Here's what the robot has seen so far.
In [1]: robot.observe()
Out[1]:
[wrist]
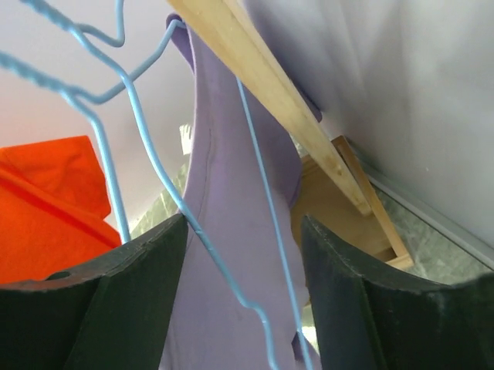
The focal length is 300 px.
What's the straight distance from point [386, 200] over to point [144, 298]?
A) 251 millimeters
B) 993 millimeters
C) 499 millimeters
C

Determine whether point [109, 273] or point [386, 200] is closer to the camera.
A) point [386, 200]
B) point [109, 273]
B

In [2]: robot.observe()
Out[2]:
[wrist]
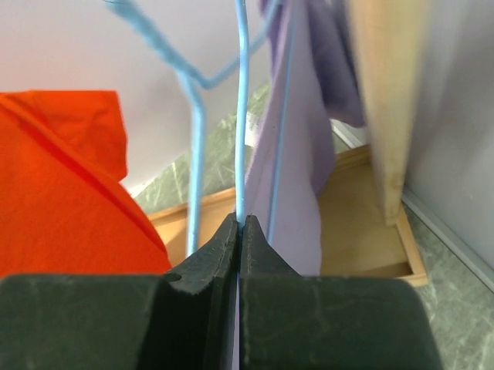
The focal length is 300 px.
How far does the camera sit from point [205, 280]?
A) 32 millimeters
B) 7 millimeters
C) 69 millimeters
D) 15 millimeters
C

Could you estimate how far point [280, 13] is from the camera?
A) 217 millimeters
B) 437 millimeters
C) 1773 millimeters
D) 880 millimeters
A

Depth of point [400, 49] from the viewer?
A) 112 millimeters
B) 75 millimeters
A

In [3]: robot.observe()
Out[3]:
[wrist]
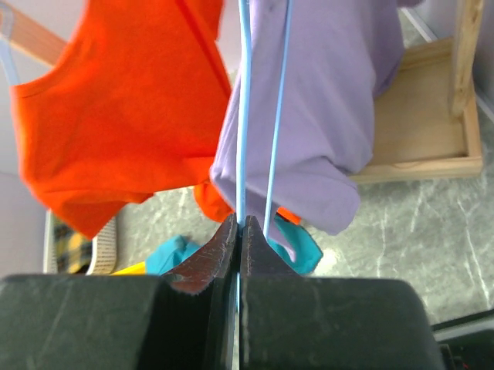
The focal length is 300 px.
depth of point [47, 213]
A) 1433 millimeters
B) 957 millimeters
B

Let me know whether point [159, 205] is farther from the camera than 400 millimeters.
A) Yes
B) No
A

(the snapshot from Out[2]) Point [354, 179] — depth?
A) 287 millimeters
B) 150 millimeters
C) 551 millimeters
C

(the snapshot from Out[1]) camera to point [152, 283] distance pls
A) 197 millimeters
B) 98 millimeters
B

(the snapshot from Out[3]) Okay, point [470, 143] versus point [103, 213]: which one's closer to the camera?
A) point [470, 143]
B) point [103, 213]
A

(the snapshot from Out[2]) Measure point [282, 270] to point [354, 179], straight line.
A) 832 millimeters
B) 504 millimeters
B

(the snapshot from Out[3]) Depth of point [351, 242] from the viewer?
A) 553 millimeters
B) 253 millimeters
A

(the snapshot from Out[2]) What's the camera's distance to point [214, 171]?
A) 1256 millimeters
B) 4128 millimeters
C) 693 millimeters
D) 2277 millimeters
C

